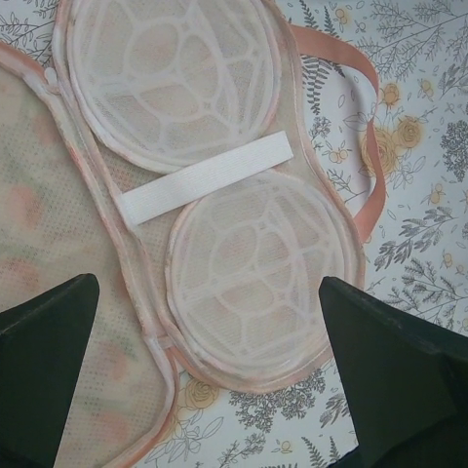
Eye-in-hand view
Which side of the bra at pixel [148, 163] is its far side from the gripper, right or left, as the camera sees it?
=> left
If this photo were placed immediately to the left of another photo, would the bra at pixel [148, 163] be closer to the join than to this photo's outer edge?
=> no
